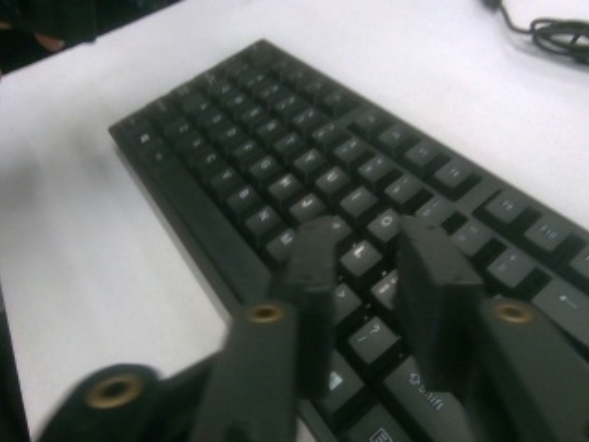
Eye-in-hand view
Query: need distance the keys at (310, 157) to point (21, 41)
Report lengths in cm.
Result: 32.9
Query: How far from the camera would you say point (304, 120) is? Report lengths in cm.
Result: 22.3
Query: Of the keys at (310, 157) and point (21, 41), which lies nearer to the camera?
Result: keys at (310, 157)
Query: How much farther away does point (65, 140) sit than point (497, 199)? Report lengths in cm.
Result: 14.2
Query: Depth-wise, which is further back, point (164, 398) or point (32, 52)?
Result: point (32, 52)
